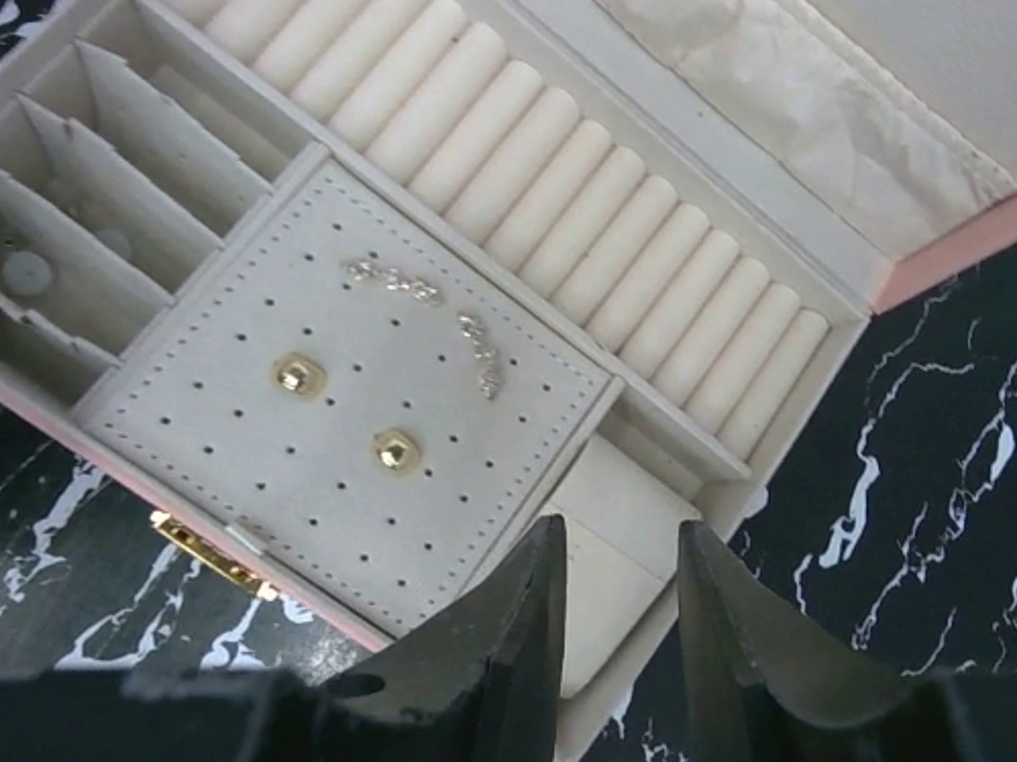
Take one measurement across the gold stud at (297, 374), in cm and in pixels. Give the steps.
Real size ≈ 1.3 cm
Edges: (281, 358), (317, 394)
Size in the image = √((317 − 281)² + (394 − 358)²) = 51 px
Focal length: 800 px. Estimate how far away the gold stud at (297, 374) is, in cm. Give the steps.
Distance = focal length × real size / size in the image = 800 × 1.3 / 51 = 20.4 cm
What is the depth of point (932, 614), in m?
0.352
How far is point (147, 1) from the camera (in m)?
0.209
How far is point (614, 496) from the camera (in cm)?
23.2
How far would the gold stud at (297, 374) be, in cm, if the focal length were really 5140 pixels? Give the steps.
Distance = focal length × real size / size in the image = 5140 × 1.3 / 51 = 131.0 cm
